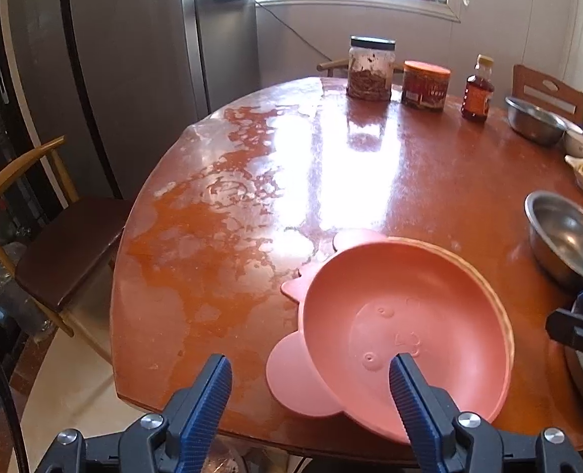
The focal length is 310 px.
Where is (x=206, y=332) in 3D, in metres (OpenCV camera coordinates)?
(-0.062, 0.068, 0.212)

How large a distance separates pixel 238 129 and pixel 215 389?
45.8cm

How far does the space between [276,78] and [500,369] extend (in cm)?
152.5

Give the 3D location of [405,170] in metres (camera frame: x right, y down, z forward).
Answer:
(0.144, -0.088, 0.374)

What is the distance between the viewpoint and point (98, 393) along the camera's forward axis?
0.844 metres

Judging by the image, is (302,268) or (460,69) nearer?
(302,268)

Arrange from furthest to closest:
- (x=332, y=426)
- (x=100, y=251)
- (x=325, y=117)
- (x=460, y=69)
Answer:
(x=460, y=69) → (x=100, y=251) → (x=325, y=117) → (x=332, y=426)

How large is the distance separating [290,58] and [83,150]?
1.004 metres

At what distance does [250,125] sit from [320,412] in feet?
1.526

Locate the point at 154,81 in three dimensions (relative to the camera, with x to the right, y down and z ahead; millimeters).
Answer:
(-437, -503, 830)

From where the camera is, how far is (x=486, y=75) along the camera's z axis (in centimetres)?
49.0

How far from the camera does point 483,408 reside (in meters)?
0.127

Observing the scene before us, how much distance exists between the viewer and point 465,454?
0.055 meters

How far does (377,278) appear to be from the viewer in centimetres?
21.5

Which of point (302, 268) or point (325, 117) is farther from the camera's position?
point (325, 117)

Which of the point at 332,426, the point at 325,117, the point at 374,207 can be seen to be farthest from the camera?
the point at 325,117

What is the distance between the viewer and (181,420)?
0.231 feet

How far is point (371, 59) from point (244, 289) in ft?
1.786

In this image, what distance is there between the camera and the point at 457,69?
3.821ft

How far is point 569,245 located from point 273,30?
4.714 feet

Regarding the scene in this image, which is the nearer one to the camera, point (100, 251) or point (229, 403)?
point (229, 403)

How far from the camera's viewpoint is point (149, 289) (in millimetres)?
243

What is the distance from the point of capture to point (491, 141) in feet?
1.568
